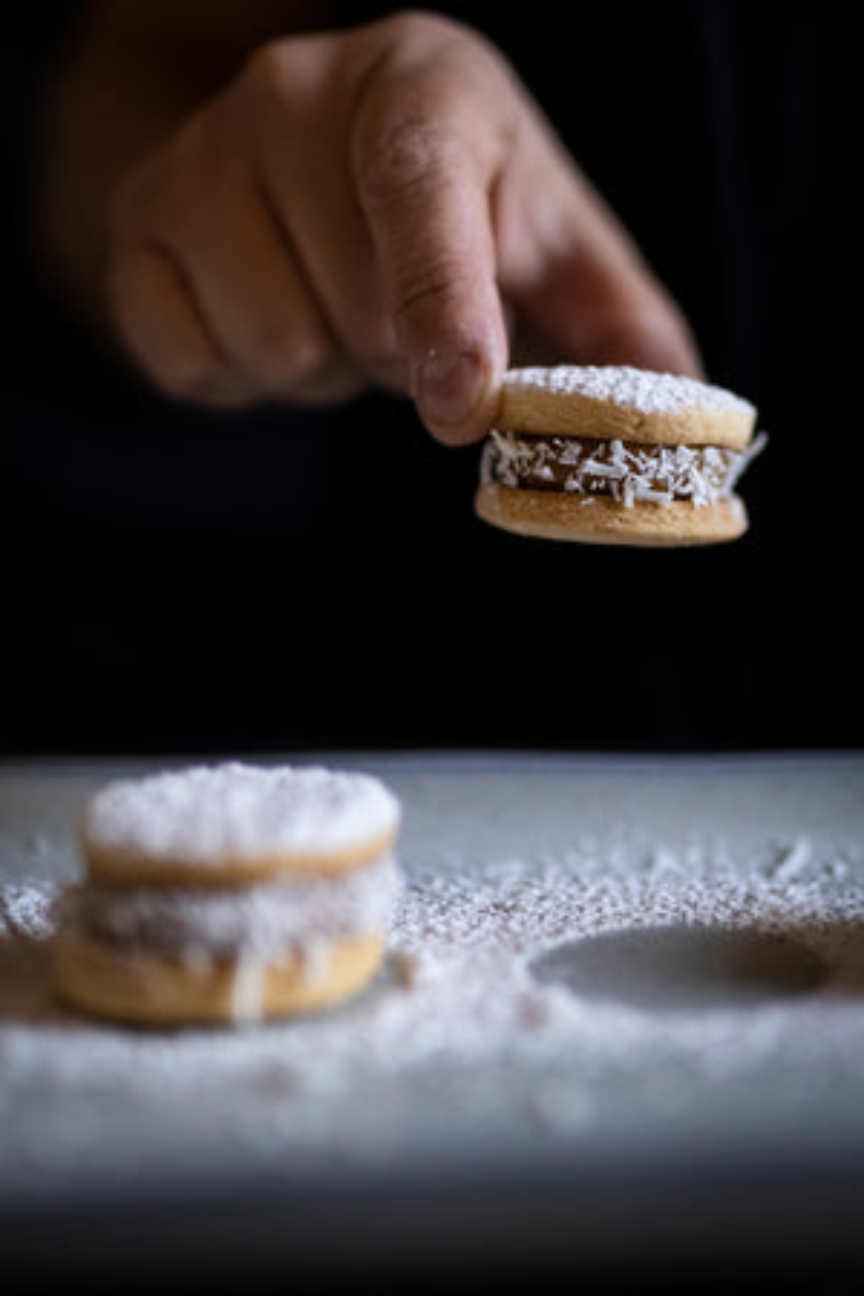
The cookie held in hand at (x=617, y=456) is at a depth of 42 cm.
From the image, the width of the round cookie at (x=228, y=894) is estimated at 5 cm.
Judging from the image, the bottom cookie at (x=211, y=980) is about 5 cm long.
